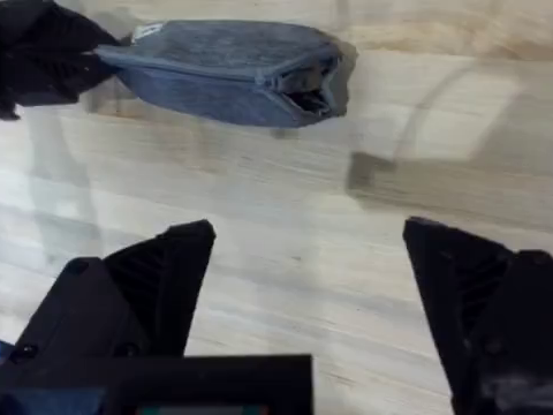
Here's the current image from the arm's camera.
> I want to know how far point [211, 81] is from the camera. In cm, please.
~34.4 centimetres.
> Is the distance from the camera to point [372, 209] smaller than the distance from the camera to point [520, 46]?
No.
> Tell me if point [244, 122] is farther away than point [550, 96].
Yes.
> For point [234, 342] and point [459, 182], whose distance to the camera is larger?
Point [234, 342].
